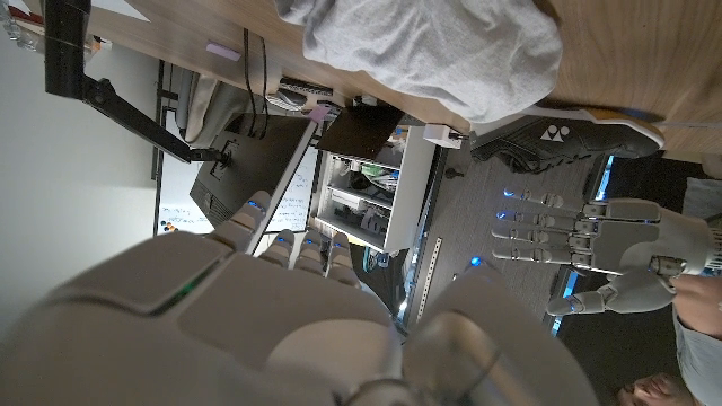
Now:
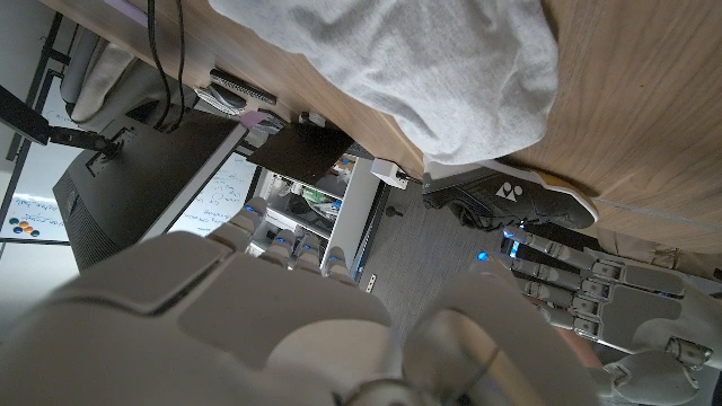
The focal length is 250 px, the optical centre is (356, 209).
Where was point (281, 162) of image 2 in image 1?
[343, 145]
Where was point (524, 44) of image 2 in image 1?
[523, 25]
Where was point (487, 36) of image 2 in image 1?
[489, 33]
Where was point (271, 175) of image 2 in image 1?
[331, 158]
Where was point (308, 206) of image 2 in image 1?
[368, 181]
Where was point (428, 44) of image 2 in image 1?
[445, 52]
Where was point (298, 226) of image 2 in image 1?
[361, 200]
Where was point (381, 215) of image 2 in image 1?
[441, 179]
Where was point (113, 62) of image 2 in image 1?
[205, 89]
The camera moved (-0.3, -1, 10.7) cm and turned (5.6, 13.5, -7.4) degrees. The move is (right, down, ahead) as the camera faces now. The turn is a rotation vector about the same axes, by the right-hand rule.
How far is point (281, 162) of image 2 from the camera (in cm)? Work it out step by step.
Match in image 1: (343, 145)
Lens distortion: small
Without the rotation = (343, 145) rotated by (-5.6, -13.5, 7.4) degrees = (290, 164)
Disparity in x = 290 - 281 = 9 px, too small to triangulate
Estimated depth ≈ 73.7 cm
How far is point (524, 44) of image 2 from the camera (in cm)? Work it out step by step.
Match in image 1: (523, 25)
Lens distortion: small, but non-square pixels can throw off triangulation
Estimated depth ≈ 17.5 cm
